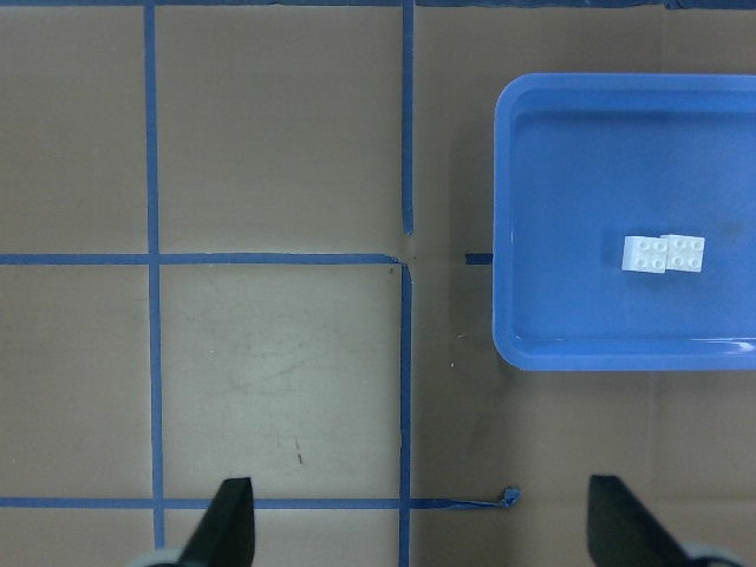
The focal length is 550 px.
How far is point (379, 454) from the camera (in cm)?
53.0
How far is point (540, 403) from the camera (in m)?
0.528
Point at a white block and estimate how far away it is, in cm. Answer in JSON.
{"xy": [644, 254], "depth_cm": 50.0}
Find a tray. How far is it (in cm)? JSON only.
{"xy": [607, 158], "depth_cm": 51.4}
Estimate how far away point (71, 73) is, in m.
0.507
